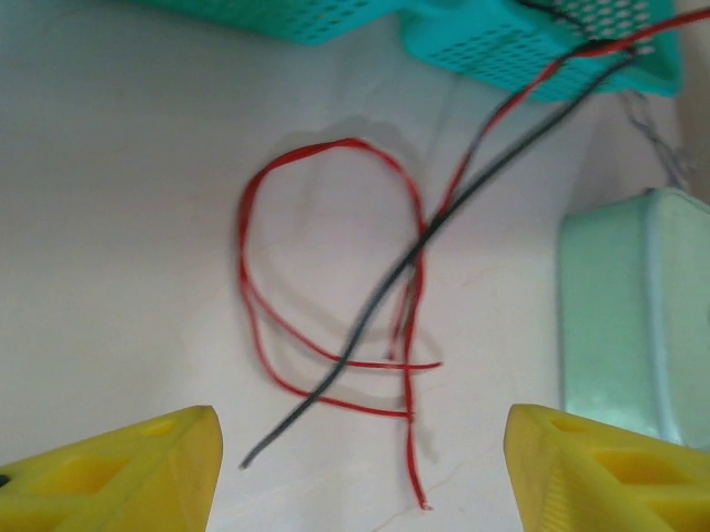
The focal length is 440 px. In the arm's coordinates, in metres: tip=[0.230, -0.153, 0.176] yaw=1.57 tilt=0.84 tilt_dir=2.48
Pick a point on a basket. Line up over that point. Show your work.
Basket: at (496, 41)
Where the gripper would land: (187, 382)
Gap right in the image ~ 0.166 m
Gap up in the image ~ 0.214 m
Image right, in the arm's axes = (cos(yaw), sin(yaw)) = (cos(1.57), sin(1.57)) = (0.001, 1.000)
Image up, in the arm's axes = (-sin(yaw), cos(yaw)) = (-1.000, 0.001)
Move = gap right * image right + gap up * image up = 0.166 * (0.001, 1.000) + 0.214 * (-1.000, 0.001) = (-0.214, 0.166) m
Goal = tip + move = (0.230, -0.153) + (-0.214, 0.166) = (0.016, 0.013) m
Distance to move = sqrt((-0.214)**2 + 0.166**2) = 0.271 m
Lined up before the move (within 0.02 m)? 0.271 >= 0.02, so no
